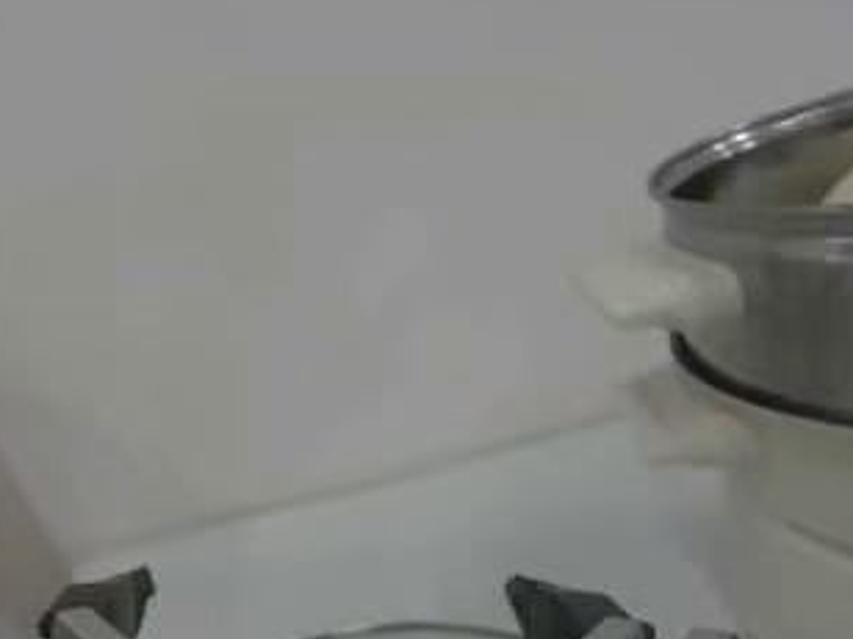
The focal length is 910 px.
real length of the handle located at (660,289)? 0.062 m
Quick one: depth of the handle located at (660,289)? 0.340 m
